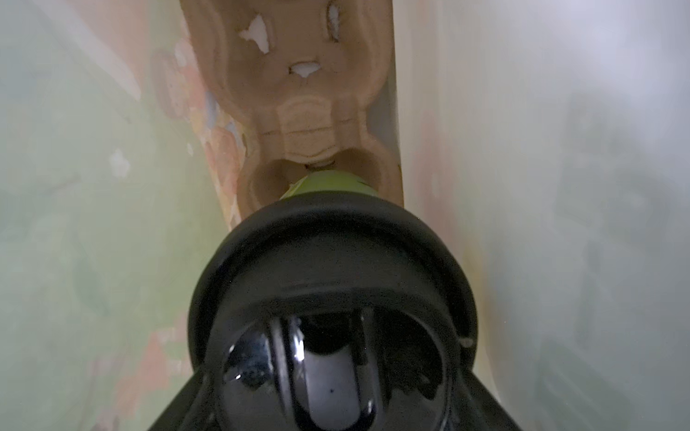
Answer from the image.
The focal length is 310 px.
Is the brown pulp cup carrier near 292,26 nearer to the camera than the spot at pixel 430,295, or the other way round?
The spot at pixel 430,295.
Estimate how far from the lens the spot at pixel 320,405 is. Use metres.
That's 0.079 m.
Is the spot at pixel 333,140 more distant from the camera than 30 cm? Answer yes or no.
no
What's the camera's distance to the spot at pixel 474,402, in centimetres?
About 8.1 cm from the camera.
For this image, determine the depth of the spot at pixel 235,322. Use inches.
It's roughly 2.8 in from the lens.
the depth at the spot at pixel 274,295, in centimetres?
Its depth is about 6.8 cm.
